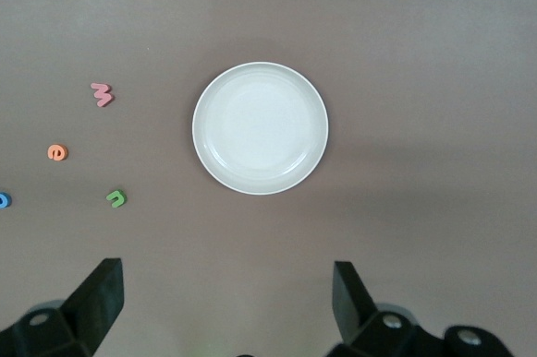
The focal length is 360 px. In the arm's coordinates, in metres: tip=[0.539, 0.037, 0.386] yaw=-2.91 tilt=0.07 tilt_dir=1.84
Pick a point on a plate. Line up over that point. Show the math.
Plate: pixel (259, 118)
Where the gripper would land: (244, 130)
Offset right in the picture ≈ 0.023 m
Offset up in the picture ≈ 0.017 m
Picture right, in the arm's axes = (cos(yaw), sin(yaw)) = (cos(-2.91), sin(-2.91)) = (-0.973, -0.230)
Picture up, in the arm's axes = (-sin(yaw), cos(yaw)) = (0.230, -0.973)
Move = offset right × picture right + offset up × picture up = 0.023 × (-0.973, -0.230) + 0.017 × (0.230, -0.973) = (-0.018, -0.022) m
Goal = tip + move = (0.539, 0.037) + (-0.018, -0.022) = (0.521, 0.015) m
Distance to move = √((-0.018)² + (-0.022)²) = 0.028 m
Lined up before moving (within 0.02 m)? 0.028 ≥ 0.02, so no
